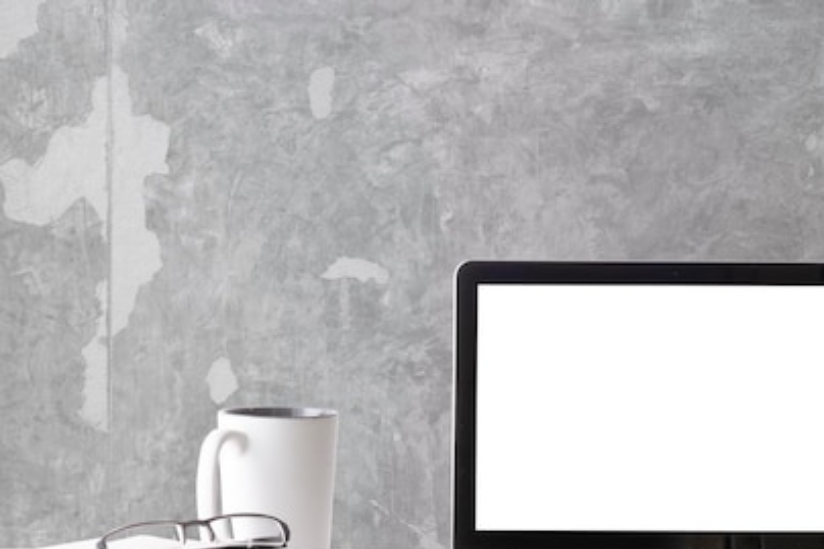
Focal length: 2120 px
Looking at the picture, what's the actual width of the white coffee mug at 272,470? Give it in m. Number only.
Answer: 0.10
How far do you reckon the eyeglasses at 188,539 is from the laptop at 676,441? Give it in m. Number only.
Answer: 0.39
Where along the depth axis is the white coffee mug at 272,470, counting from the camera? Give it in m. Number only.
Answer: 1.54
